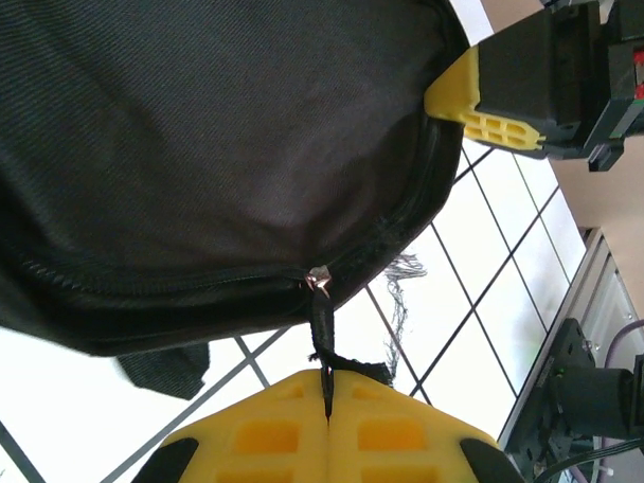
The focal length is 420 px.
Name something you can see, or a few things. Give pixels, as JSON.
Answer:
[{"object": "slider", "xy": [319, 274]}]

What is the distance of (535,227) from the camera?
484mm

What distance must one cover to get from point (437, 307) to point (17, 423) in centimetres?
27.6

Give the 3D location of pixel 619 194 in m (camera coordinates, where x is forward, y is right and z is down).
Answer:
(0.582, 0.415, -0.066)

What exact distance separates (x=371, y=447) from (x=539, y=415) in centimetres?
38.9

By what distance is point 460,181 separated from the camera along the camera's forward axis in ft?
1.306

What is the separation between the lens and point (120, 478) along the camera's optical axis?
0.577 ft

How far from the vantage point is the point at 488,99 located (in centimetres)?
20.9

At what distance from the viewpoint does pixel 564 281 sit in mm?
503

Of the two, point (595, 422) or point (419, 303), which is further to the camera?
point (595, 422)

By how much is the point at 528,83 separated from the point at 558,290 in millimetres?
364

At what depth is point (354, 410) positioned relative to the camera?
0.240ft

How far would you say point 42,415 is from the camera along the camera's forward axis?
0.537ft

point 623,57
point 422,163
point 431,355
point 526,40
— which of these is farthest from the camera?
point 431,355

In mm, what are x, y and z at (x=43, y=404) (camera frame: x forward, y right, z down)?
(165, -111, 65)

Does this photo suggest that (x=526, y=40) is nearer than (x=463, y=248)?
Yes

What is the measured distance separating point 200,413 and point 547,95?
0.225 metres

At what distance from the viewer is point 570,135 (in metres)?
0.207
